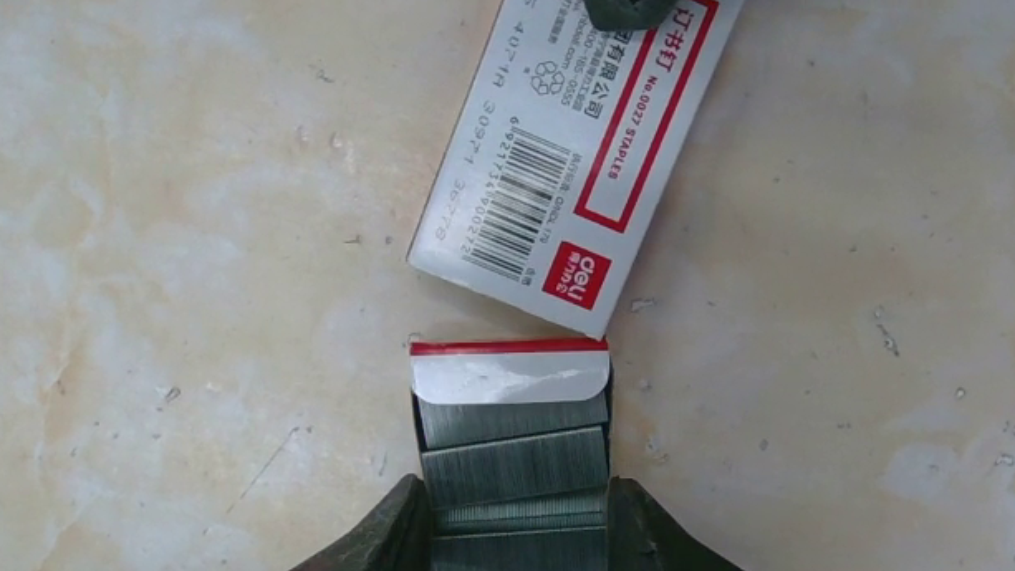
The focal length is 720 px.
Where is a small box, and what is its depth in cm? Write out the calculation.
Position in the image: (588, 95)
Edge pixels: (472, 87), (671, 166)
Size in the image = √((671 − 472)² + (166 − 87)²) = 214 px
Real size ≈ 3.8 cm
Depth = focal length × real size ÷ size in the image = 720 × 3.8 ÷ 214 = 12.8 cm
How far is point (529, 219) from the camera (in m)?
0.130
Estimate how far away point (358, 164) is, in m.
0.138
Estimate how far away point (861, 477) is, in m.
0.155
